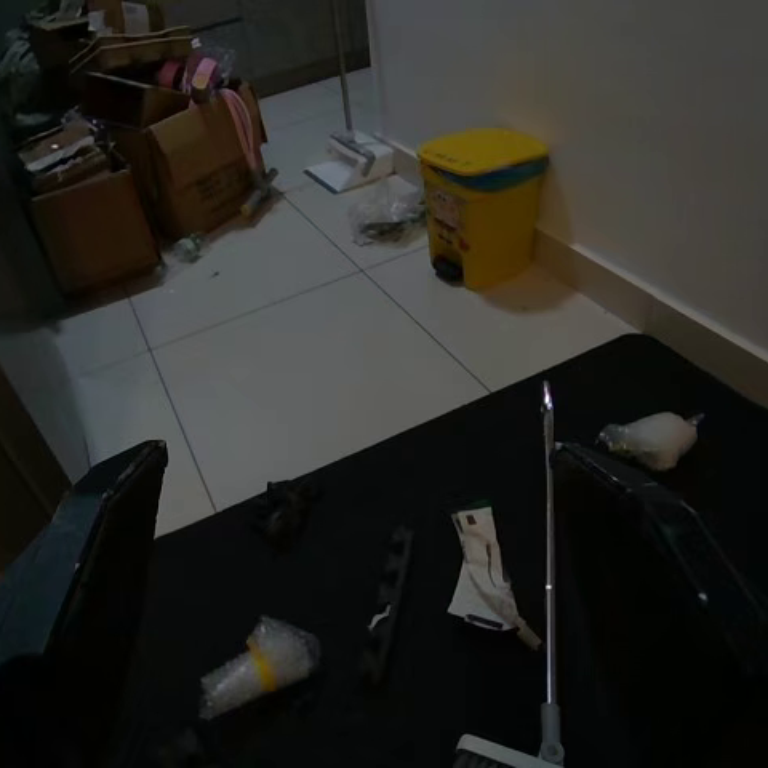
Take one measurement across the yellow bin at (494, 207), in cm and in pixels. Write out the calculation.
Actual size ≈ 22.2 cm
Endpoints: (427, 215), (536, 203)
Size in pixels = √((536 − 427)² + (215 − 203)²) = 110 px
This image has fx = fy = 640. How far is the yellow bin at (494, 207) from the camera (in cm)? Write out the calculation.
Distance = focal length × actual size ÷ size in pixels = 640 × 22.2 ÷ 110 = 129.2 cm
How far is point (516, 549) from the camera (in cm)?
89.9
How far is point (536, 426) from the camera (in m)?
1.061
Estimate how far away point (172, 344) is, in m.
1.407
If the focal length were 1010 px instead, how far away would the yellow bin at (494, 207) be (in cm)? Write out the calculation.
Distance = focal length × actual size ÷ size in pixels = 1010 × 22.2 ÷ 110 = 203.8 cm
